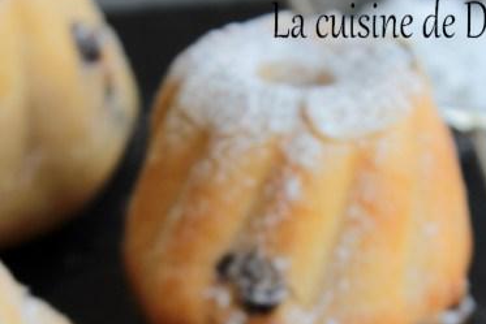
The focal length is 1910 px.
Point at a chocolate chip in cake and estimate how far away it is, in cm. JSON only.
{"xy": [254, 280], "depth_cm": 36.1}
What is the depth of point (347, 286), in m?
0.363
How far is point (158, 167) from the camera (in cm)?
37.6
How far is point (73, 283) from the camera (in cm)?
41.5
